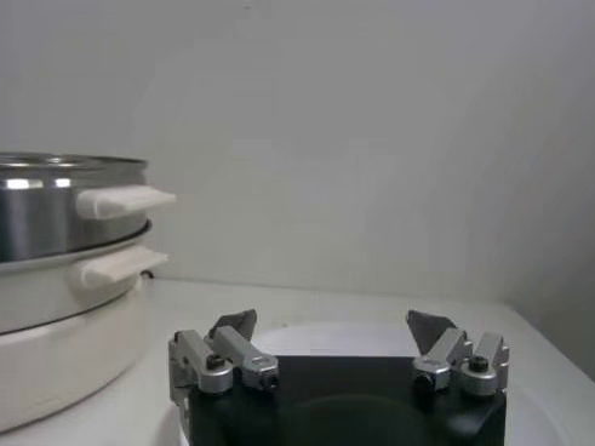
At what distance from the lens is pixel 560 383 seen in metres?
0.41

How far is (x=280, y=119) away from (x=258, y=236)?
199 millimetres

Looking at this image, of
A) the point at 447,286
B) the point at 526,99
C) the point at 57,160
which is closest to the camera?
the point at 57,160

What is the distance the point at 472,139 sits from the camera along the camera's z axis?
62.0cm

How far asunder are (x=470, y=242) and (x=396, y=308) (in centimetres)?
17.0

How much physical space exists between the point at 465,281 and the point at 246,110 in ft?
1.51

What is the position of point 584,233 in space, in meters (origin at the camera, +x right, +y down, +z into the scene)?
(0.463, 0.016, 0.623)

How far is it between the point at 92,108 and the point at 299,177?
14.65 inches

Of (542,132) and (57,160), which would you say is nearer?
(57,160)

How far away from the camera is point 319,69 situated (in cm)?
63.2

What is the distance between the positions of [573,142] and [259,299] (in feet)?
1.79

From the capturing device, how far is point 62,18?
673 millimetres

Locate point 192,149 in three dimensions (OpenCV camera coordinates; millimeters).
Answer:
(-177, -123, 685)

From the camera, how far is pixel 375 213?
0.66m

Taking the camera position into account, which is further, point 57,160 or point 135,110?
point 135,110

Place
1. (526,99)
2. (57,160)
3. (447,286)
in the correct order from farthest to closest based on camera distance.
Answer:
1. (447,286)
2. (526,99)
3. (57,160)

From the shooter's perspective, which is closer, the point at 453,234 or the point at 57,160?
the point at 57,160

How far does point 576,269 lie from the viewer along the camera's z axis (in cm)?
63.5

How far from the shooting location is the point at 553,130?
602mm

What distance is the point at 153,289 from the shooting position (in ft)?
2.20

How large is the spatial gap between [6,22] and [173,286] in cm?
51.7

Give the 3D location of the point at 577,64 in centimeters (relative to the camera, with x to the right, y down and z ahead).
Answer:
(41.9, -23.6, 58.1)

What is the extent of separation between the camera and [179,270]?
72.1 cm
